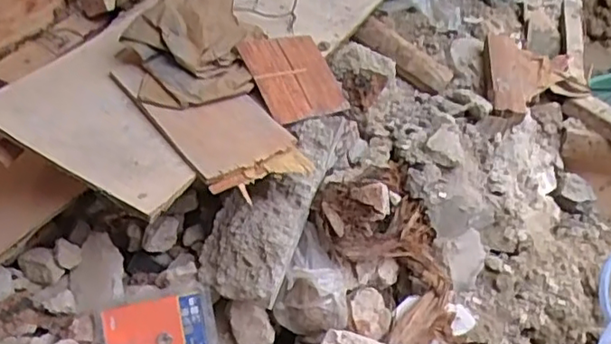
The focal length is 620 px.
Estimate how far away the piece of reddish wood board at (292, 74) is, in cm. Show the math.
Edges: (237, 46), (347, 108)
Actual span ≈ 20.4 cm
Apparent span = √((347 - 237)² + (108 - 46)²) = 126 px
Distance = focal length · actual span / apparent span = 620 · 20.4 / 126 = 100.4 cm
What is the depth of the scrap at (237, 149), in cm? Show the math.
Edges: (139, 103), (313, 168)
Actual span ≈ 26.5 cm
Apparent span = √((313 - 139)² + (168 - 103)²) = 186 px
Distance = focal length · actual span / apparent span = 620 · 26.5 / 186 = 88.3 cm
